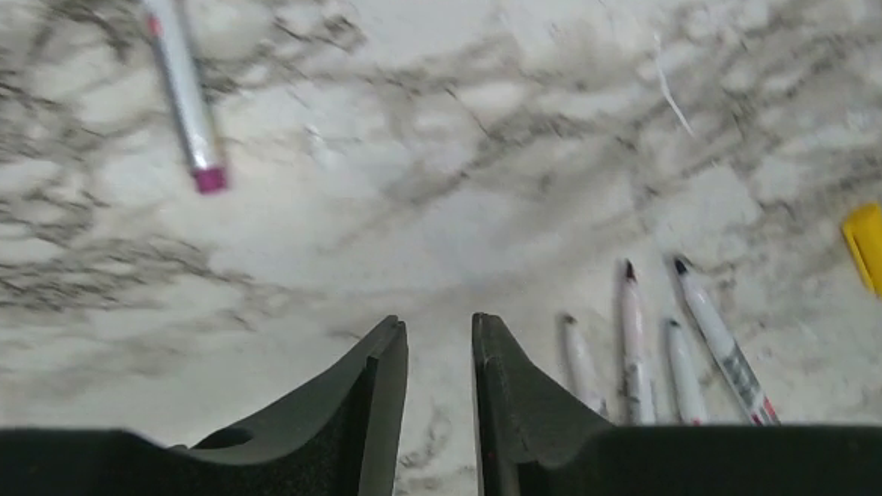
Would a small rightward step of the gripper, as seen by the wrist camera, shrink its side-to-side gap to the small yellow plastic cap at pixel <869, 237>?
yes
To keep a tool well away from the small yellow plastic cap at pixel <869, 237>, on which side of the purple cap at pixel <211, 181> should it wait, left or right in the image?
left
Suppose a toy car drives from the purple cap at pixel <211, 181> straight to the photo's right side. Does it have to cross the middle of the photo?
yes
